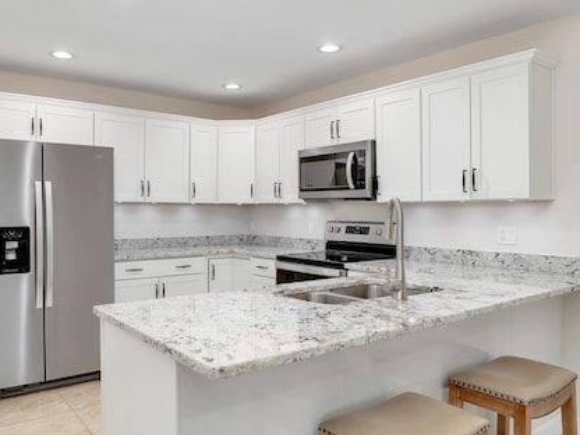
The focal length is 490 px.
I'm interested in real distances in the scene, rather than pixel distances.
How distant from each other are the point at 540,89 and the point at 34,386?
379 centimetres

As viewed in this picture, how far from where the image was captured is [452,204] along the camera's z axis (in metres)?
3.57

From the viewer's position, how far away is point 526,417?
1.93 metres

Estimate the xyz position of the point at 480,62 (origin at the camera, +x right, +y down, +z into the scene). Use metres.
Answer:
(1.19, -0.99, 3.26)

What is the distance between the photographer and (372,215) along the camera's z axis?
13.4 ft

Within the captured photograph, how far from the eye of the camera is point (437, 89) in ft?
10.8

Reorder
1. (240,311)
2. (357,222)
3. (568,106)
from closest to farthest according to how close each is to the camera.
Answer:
(240,311), (568,106), (357,222)

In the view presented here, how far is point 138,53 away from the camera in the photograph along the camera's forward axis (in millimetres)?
3439

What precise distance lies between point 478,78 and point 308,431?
236 centimetres

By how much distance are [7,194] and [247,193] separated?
7.26 ft

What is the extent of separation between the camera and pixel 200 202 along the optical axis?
465cm

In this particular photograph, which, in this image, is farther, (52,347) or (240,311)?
(52,347)

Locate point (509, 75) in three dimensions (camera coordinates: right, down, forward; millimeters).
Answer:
(1232, -804, 2939)

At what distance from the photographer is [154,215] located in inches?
184

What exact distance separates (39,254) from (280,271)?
1.81 m

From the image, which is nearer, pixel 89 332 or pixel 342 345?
pixel 342 345

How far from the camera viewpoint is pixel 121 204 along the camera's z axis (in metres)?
4.41

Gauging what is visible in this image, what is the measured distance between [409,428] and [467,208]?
223 cm

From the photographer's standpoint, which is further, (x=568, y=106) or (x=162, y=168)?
(x=162, y=168)

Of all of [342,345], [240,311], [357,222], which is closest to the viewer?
[342,345]

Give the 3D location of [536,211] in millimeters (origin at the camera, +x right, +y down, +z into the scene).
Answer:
(1479, -38, 3161)

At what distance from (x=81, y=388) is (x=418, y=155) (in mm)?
2891

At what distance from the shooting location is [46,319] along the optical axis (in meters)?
3.29
